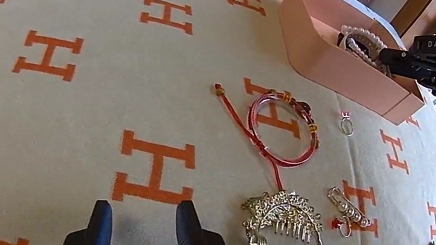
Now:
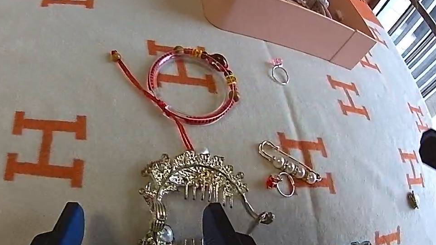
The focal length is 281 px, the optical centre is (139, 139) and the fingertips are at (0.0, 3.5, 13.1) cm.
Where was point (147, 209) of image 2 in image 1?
[245, 240]
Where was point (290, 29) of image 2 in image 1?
[358, 84]
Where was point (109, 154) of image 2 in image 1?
[215, 186]
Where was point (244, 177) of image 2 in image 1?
[320, 218]
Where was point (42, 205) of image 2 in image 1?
[151, 228]
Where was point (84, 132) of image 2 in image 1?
[193, 161]
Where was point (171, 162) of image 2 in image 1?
[270, 199]
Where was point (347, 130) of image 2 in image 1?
[391, 182]
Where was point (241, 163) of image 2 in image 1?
[316, 205]
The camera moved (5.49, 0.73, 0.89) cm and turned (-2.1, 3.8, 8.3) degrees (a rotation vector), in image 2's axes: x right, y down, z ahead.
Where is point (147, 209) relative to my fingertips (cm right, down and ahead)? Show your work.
Same point in image 1: (245, 240)
Lens distortion: too large to triangulate
Depth ≈ 14.6 cm
Right of the camera ≈ 0.4 cm
Down from the camera ≈ 3.8 cm
Offset = (right, down, depth) - fingertips = (0.4, 3.8, 14.6) - (0.0, 3.5, 13.1) = (0.4, 0.3, 1.5) cm
If I closed now, would that point be between the fingertips? maybe
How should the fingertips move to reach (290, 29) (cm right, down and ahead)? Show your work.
Same point in image 1: (358, 84)
Lens distortion: too large to triangulate
Depth ≈ 20.8 cm
Right of the camera ≈ 13.3 cm
Down from the camera ≈ -9.7 cm
Offset = (right, down, depth) - fingertips = (13.3, -9.7, 20.8) - (0.0, 3.5, 13.1) = (13.3, -13.2, 7.7) cm
If I closed now, would that point be between the fingertips? no
